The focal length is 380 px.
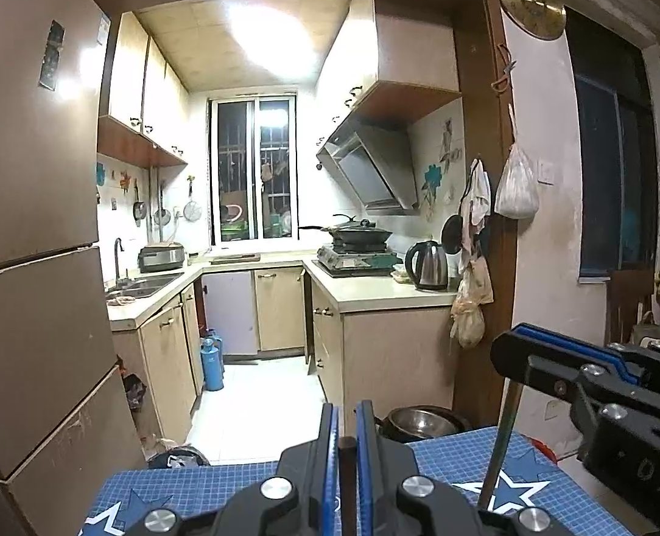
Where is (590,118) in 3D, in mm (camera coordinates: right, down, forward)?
(1139, -732, 1288)

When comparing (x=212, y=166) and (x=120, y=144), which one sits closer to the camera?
(x=120, y=144)

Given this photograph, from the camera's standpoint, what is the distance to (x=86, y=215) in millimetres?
813

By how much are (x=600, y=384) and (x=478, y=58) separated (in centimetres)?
149.7

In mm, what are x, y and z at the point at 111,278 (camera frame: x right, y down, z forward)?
(-1396, 17, 2100)

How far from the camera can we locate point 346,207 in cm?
317.4

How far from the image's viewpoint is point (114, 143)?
6.030 ft

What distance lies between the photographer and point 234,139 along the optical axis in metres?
3.177

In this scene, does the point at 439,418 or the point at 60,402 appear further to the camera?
the point at 439,418

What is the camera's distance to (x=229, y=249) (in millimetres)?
3192

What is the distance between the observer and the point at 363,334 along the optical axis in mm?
1452

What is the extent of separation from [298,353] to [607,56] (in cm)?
297.0

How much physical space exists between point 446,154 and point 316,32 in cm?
124.3

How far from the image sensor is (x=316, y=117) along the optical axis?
3.132 m

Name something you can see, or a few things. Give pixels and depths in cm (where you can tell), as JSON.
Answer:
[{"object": "dark brown chopstick", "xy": [346, 532]}, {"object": "blue star-patterned table mat", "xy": [592, 524], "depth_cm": 33.0}]

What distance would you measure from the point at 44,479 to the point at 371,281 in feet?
5.204

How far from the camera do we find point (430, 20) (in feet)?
4.350
